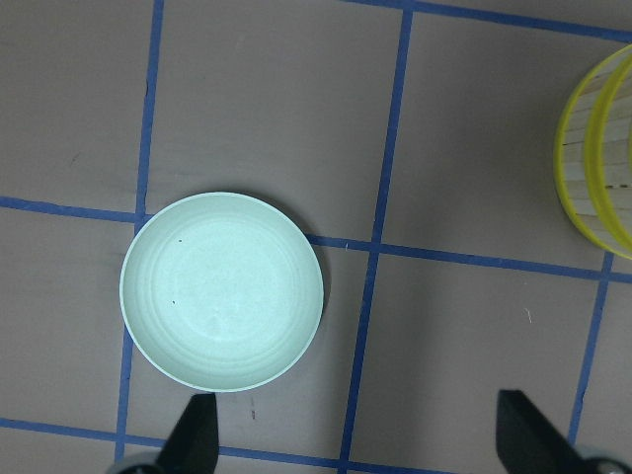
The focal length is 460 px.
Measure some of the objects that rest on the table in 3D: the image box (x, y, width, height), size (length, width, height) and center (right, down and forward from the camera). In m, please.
1. light green plate: [119, 193, 204, 199], [0.198, 0.195, 0.022], [-0.094, 0.057, 0.468] m

